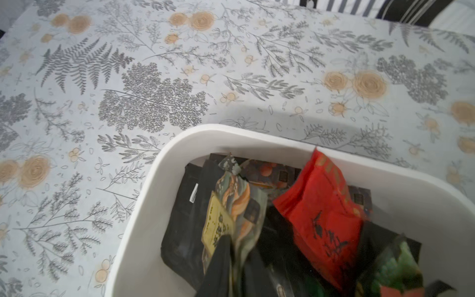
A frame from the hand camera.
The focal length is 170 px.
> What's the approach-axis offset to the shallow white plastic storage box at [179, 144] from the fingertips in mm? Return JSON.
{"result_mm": 64}
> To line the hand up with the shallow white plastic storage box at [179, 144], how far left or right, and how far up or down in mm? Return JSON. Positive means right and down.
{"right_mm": -48, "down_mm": -28}
